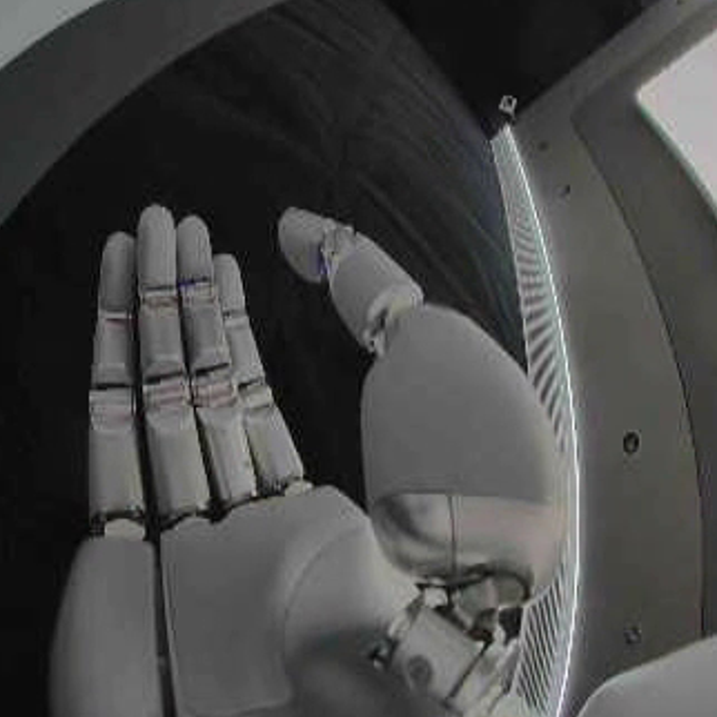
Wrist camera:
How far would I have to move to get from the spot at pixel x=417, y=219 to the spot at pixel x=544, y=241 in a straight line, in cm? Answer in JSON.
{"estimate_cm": 129.7}
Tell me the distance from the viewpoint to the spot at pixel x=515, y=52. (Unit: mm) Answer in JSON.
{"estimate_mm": 2042}
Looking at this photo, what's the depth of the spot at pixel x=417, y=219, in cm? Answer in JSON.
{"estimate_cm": 118.5}
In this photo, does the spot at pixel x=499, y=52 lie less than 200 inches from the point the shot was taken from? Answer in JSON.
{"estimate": true}
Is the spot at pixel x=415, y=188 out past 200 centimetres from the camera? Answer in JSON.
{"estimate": false}
